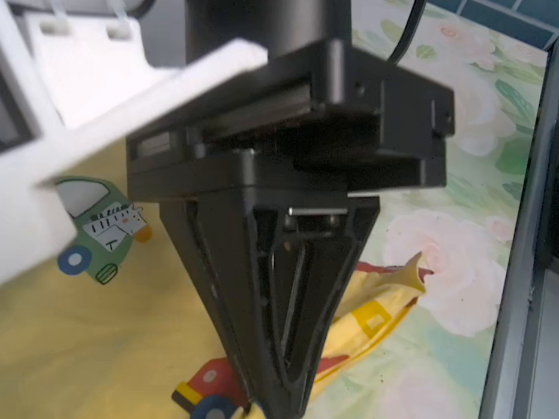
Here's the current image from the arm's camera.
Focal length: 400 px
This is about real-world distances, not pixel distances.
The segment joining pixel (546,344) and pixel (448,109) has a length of 22.1 cm.
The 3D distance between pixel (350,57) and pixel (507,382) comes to 23.4 cm.
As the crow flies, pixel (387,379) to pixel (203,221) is 16.2 cm.
